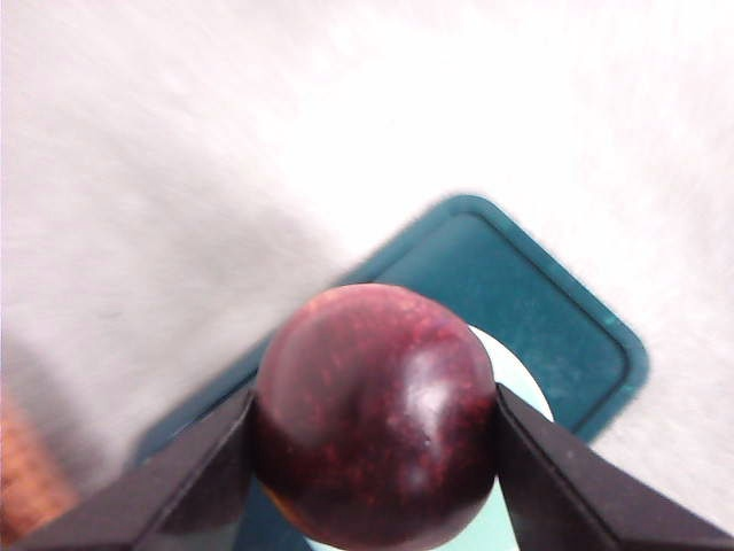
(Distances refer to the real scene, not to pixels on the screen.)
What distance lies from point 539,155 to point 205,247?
0.23 meters

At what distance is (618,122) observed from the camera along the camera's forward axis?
0.38 m

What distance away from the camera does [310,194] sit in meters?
0.34

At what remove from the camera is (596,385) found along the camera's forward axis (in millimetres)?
301

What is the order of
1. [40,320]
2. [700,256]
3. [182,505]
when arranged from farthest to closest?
[700,256]
[40,320]
[182,505]

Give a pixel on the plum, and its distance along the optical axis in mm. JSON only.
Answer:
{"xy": [377, 431], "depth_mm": 100}

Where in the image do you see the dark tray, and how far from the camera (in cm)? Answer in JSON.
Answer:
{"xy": [516, 299], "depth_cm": 31.9}

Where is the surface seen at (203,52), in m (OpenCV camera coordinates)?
(-0.127, -0.165, 0.385)

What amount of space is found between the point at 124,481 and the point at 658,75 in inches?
17.30

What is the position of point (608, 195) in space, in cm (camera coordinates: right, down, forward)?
(15.7, -5.4, 35.2)

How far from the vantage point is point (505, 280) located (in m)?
0.32

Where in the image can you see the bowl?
[518,392]

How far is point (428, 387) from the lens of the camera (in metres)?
0.10

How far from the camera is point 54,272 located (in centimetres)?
31.8

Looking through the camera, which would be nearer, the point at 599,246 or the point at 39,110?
the point at 599,246

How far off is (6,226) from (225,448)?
1.033ft

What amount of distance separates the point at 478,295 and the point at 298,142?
161 millimetres

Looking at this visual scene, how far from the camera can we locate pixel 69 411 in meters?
0.29

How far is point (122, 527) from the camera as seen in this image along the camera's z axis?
0.234ft

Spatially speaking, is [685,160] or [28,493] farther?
[685,160]
